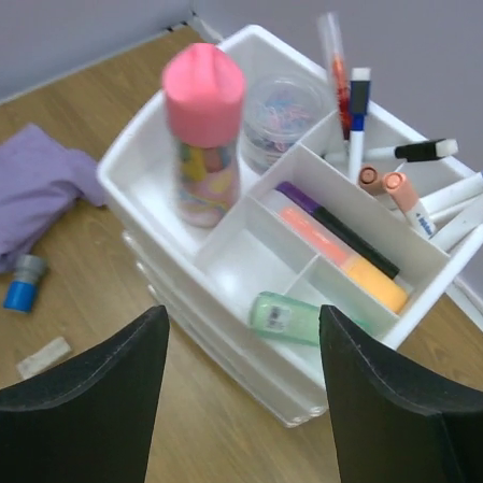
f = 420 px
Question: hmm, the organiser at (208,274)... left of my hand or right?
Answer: Left.

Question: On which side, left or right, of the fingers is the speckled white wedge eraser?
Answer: Left.

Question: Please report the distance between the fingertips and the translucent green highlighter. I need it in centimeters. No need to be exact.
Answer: 10 cm.

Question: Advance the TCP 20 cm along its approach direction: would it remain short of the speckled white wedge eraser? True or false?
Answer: False.

